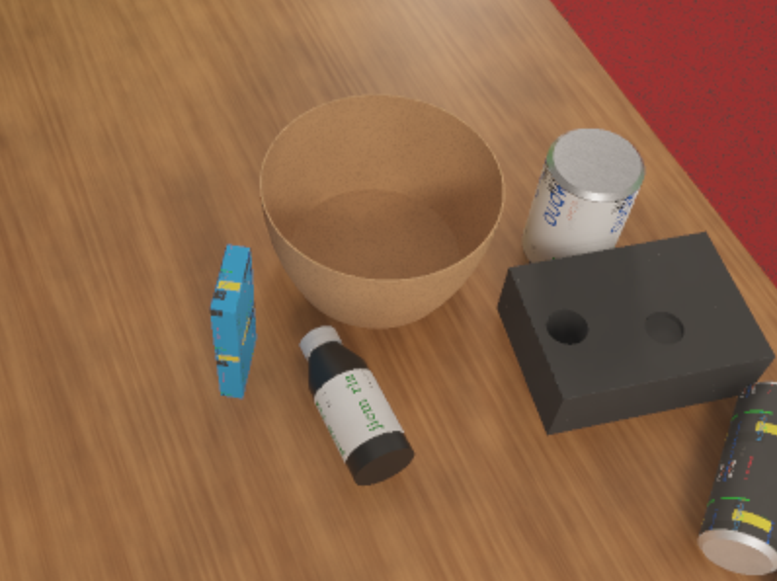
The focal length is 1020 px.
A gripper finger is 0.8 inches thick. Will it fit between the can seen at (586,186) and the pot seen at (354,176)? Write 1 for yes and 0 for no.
1
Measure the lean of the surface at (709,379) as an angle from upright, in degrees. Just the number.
1
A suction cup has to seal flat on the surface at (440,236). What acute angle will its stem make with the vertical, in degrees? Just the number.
1
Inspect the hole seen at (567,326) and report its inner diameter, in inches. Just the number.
1.2
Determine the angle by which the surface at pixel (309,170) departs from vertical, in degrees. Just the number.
16
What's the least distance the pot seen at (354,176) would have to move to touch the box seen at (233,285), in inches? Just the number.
1.3
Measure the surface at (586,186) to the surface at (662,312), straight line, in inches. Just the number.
4.4
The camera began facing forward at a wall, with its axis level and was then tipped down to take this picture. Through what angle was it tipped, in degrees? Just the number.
55
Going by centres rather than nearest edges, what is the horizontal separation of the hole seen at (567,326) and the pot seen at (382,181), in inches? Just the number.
6.7
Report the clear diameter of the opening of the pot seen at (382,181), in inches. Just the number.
7.2
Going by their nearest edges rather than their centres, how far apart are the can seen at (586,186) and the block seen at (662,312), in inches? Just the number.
0.3
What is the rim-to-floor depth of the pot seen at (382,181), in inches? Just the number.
3.6
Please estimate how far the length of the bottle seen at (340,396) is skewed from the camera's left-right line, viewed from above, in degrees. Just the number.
64
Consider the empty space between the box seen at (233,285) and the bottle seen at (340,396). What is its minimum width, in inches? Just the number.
1.5
